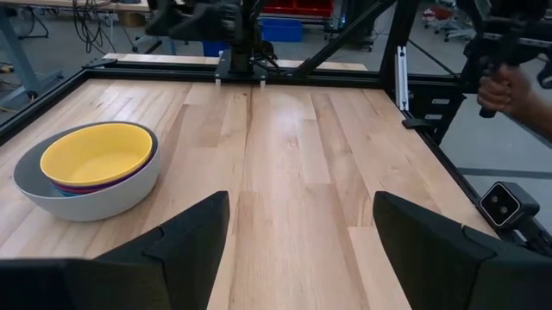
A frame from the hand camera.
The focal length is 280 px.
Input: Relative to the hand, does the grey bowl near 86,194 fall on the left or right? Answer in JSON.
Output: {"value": "left"}
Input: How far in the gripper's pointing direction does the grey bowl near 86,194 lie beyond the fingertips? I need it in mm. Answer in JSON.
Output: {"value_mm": 192}
